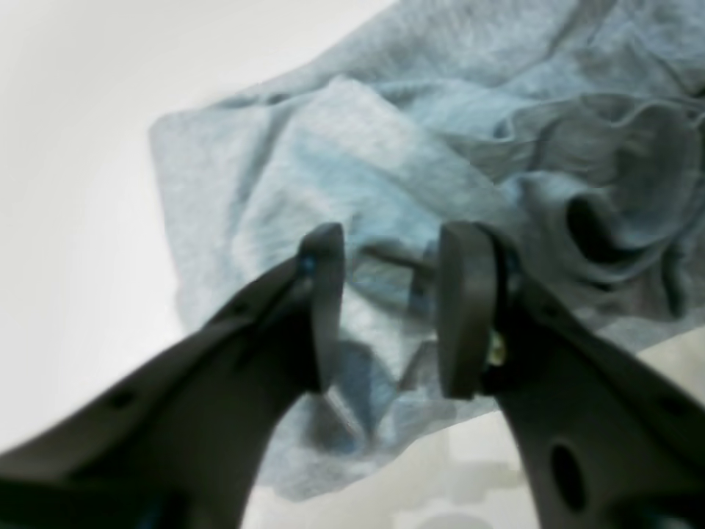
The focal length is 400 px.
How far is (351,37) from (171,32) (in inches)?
3.04

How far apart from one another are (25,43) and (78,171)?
5.8 centimetres

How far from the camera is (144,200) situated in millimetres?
188

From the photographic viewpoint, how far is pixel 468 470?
0.596ft

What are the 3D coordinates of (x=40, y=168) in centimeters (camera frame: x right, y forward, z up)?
(-13.4, 19.2, 4.2)

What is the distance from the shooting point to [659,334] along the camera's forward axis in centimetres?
14.4

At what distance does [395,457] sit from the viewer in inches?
7.17

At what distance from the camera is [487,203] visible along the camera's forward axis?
0.448 ft

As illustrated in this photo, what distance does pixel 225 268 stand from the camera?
15.9 centimetres

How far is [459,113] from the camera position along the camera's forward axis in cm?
14.4

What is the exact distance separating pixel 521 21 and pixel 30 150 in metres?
0.216

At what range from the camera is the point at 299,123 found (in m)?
0.153

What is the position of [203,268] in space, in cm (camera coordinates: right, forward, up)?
(-5.7, 16.7, -0.2)

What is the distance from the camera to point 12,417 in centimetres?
20.1

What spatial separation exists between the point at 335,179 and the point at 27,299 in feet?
0.501

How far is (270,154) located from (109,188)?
82 millimetres

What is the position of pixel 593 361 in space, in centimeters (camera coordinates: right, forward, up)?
(4.1, 6.3, -1.7)

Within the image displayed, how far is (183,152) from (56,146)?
0.203ft
